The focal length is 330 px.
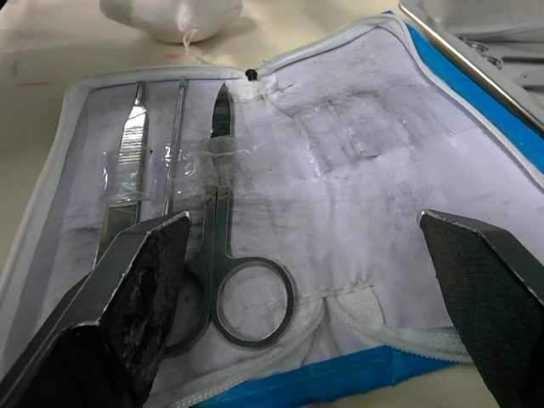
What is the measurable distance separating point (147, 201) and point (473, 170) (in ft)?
0.380

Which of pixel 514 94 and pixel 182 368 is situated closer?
pixel 182 368

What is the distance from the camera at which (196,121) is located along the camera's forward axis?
14.2cm

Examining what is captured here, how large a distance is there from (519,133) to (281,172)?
90mm

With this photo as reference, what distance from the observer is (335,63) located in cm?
17.1

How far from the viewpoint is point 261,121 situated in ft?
0.471

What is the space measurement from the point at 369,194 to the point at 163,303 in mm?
76

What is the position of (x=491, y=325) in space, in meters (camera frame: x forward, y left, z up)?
(0.069, -0.046, -0.026)

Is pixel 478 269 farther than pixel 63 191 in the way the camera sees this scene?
No

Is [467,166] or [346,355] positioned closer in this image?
[346,355]

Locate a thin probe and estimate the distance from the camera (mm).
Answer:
(176, 137), 135 mm

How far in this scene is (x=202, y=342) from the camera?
0.089 meters

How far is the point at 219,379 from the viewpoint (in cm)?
8.1

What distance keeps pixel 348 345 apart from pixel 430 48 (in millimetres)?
156

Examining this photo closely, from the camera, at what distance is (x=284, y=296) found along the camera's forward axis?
0.098 metres

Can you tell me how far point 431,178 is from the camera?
11.8 centimetres

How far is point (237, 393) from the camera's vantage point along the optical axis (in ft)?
0.262

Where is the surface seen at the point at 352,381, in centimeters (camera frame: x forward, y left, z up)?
(7.9, -1.9, -4.3)
